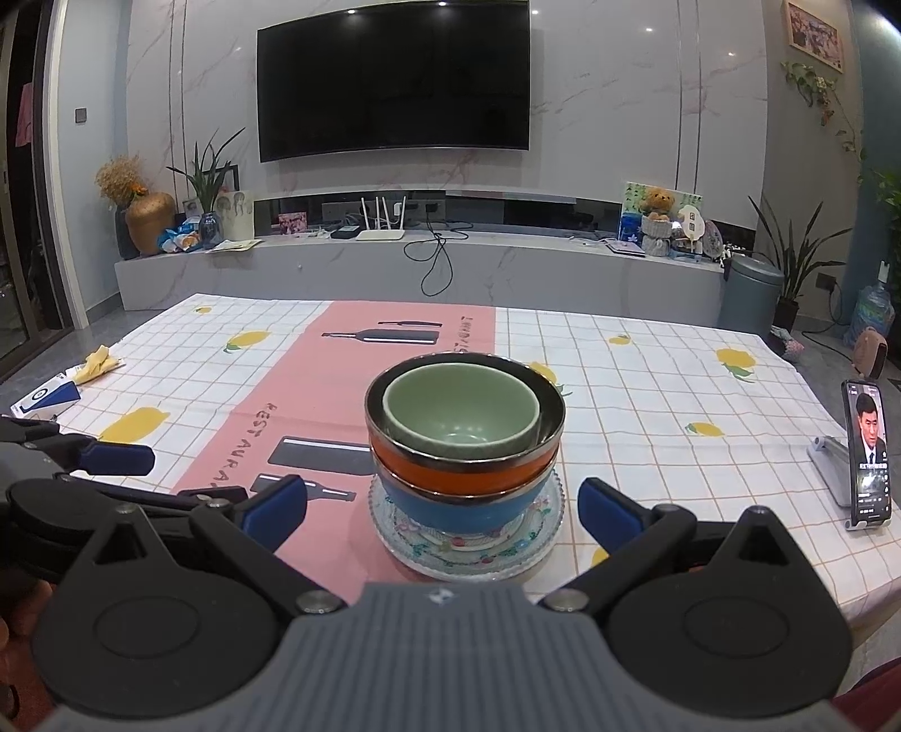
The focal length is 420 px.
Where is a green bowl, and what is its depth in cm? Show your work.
Position in the image: (442, 410)
Opposite edges: (384, 411), (539, 411)
Span in the image = 539 - 384 = 155 px
Actual span: about 8.9 cm
Depth = focal length * actual span / span in the image = 420 * 8.9 / 155 = 24.1 cm
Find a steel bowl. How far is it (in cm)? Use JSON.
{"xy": [449, 476], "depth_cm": 21.1}
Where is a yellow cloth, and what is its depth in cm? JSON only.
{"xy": [98, 362], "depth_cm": 48.7}
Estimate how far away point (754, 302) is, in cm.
122.0
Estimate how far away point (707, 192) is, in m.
1.453
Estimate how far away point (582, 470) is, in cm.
35.2
